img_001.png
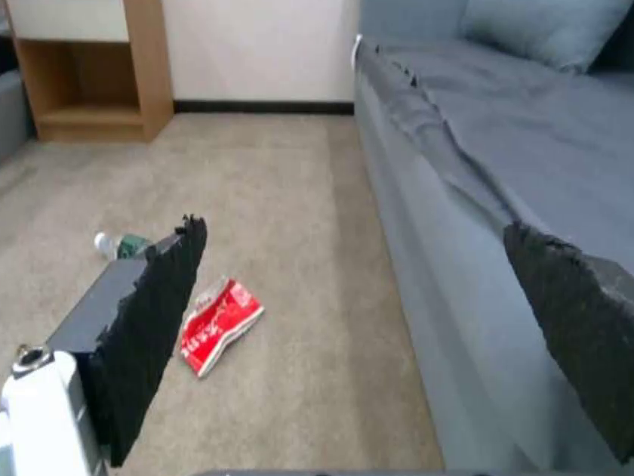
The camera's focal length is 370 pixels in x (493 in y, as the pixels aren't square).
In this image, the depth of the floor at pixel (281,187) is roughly 114.5 cm.
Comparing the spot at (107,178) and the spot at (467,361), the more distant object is the spot at (107,178).
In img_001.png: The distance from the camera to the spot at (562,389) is 24.6 cm.
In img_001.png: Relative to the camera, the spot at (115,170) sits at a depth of 120.8 cm.
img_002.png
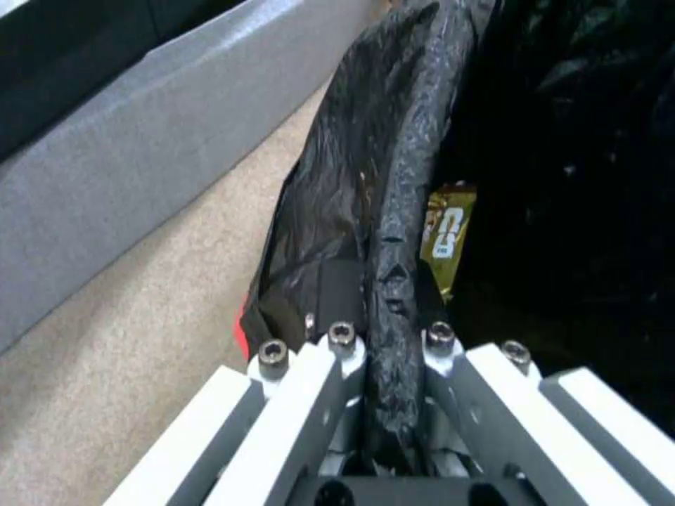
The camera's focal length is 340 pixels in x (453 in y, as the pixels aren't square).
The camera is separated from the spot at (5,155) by 33.8 cm.
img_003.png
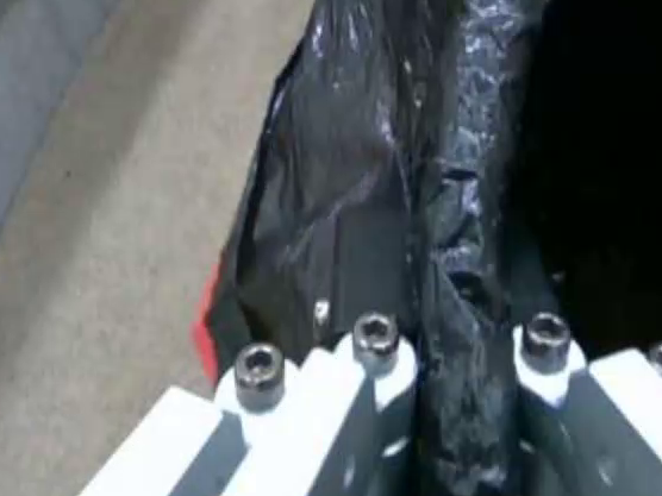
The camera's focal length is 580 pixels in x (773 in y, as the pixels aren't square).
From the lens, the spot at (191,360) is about 50.5 cm away.
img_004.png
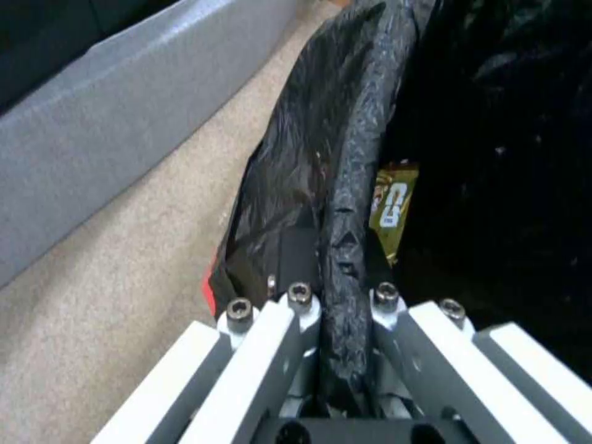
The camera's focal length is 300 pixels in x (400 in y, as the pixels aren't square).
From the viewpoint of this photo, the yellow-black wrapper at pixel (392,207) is 23.6 cm away.
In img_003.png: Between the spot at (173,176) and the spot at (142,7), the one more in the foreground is the spot at (173,176).
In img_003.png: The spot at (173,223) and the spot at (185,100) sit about 11.8 cm from each other.
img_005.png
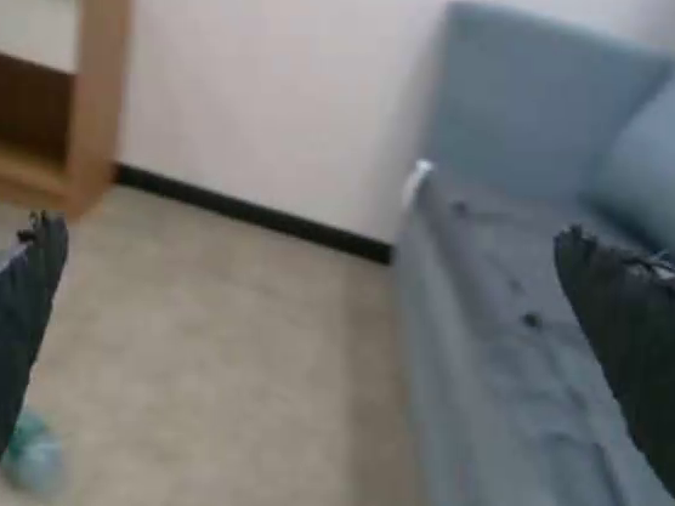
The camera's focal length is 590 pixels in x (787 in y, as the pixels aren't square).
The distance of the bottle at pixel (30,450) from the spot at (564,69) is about 128.1 cm.
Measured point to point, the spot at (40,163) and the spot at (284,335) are 73.9 cm apart.
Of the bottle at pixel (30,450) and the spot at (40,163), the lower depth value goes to the bottle at pixel (30,450).
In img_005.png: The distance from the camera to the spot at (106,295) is 115.1 cm.
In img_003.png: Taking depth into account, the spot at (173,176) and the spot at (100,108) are 11.2 cm apart.
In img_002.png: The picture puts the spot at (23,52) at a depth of 31.0 cm.
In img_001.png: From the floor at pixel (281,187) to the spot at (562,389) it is 96.1 cm.
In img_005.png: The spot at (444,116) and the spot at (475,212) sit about 50.8 cm from each other.
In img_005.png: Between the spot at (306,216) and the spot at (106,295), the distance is 67.5 cm.
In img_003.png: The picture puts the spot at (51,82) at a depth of 60.8 cm.
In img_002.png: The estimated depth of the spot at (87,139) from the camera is 39.4 cm.
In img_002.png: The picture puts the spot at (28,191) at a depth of 36.8 cm.
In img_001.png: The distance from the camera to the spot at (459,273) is 38.8 cm.
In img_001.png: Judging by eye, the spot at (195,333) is 65.1 cm from the camera.
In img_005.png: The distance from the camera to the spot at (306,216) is 169.4 cm.
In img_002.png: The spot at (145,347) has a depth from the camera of 44.8 cm.
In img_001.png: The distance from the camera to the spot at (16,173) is 117.6 cm.
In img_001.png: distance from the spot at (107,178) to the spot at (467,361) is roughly 115.6 cm
